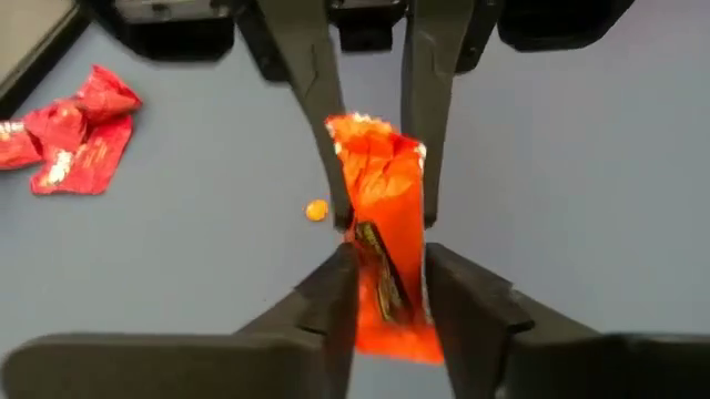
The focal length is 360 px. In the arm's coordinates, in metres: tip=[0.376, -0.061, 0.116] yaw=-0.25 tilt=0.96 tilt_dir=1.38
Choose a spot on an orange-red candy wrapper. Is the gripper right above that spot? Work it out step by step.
Orange-red candy wrapper: at (381, 155)
Spot straight below the gripper: (391, 266)
Error right in the image: about -0.002 m
Error up in the image: about 0.018 m
Image right, in the arm's axes = (cos(yaw), sin(yaw)) = (cos(-0.25), sin(-0.25)) = (0.969, -0.247)
Image up, in the arm's axes = (-sin(yaw), cos(yaw)) = (0.247, 0.969)
Move = error right * image right + error up * image up = -0.002 * (0.969, -0.247) + 0.018 * (0.247, 0.969) = (0.003, 0.018) m
New position = tip + move = (0.376, -0.061) + (0.003, 0.018) = (0.379, -0.043) m
Length of the move = sqrt(0.003^2 + 0.018^2) = 0.018 m
Lined up (within 0.02 m)? 0.018 < 0.02, so yes
